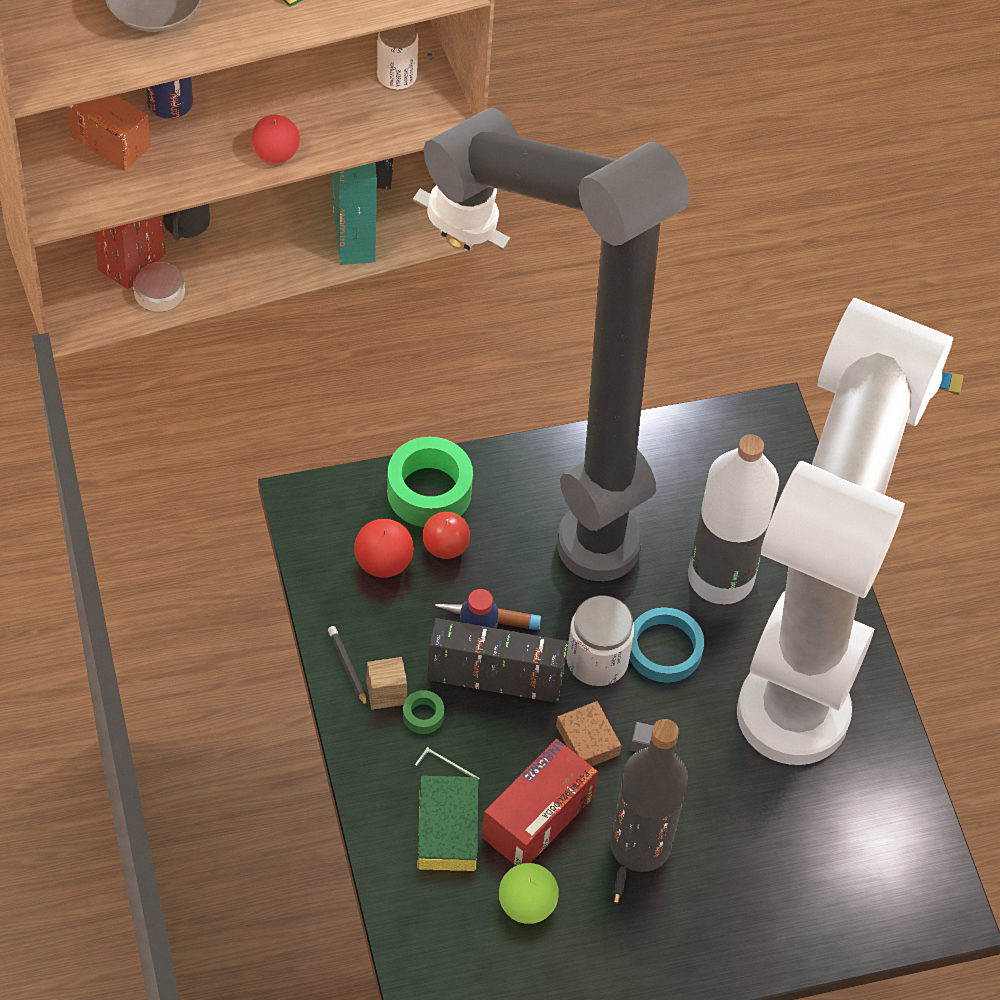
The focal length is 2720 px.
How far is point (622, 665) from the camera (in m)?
3.44
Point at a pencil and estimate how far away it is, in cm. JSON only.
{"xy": [347, 664], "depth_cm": 345.5}
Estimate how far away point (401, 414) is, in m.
4.48
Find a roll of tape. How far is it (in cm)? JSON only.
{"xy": [676, 621], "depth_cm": 351.0}
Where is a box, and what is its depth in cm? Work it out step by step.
Location: (496, 660)
Edges: (429, 648), (562, 672)
Size in pixels = √((562 − 429)² + (672 − 648)²) = 135 px
Physical size ≈ 16.8 cm
Depth = focal length × physical size / size in pixels = 2720 × 16.8 / 135 = 338.5 cm
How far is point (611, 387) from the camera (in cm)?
323.2
